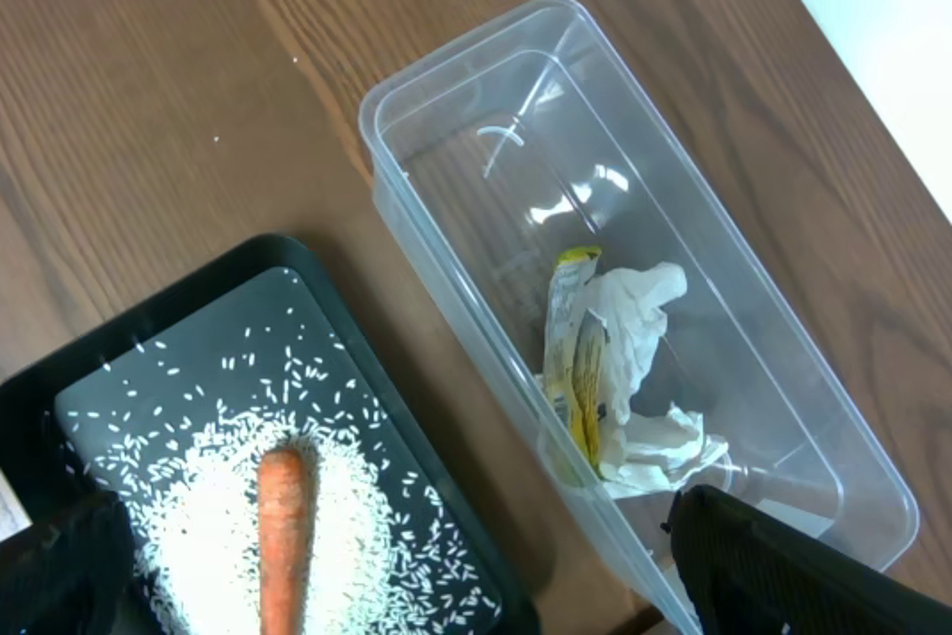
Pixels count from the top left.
how far left-right is the carrot relative to the hand
Answer:
Left: 6.0 centimetres
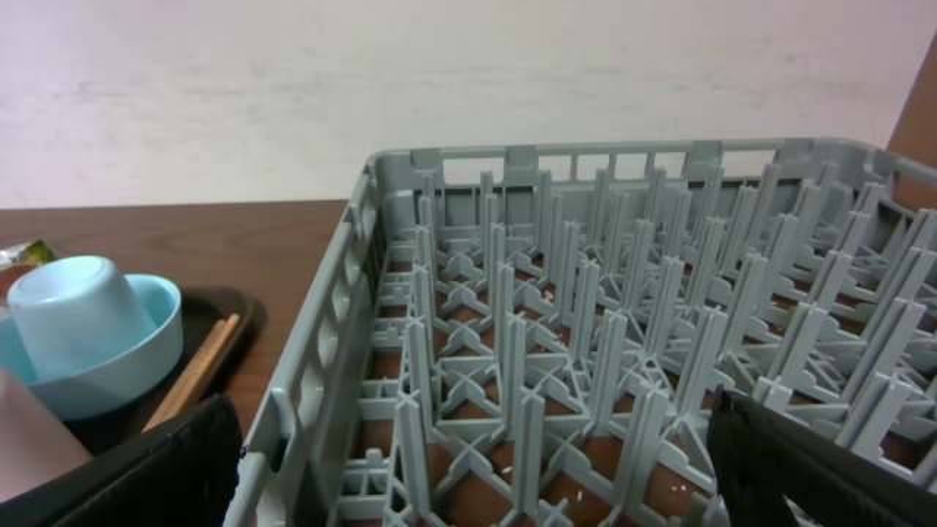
how far left-right is the white cup at pixel (82, 321) relative to the hand
Answer:
Left: 23.4 centimetres
